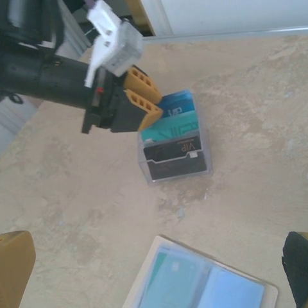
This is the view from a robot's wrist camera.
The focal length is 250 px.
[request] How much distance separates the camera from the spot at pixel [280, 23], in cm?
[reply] About 56.9cm from the camera.
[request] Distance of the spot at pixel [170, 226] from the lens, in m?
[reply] Approximately 0.361m.
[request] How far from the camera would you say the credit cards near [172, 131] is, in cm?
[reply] Close to 39.7cm.
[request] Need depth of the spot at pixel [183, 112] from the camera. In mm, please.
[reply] Maybe 402mm.
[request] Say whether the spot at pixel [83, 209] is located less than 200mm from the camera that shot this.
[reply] no
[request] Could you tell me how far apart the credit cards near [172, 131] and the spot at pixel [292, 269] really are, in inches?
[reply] Approximately 12.5in.
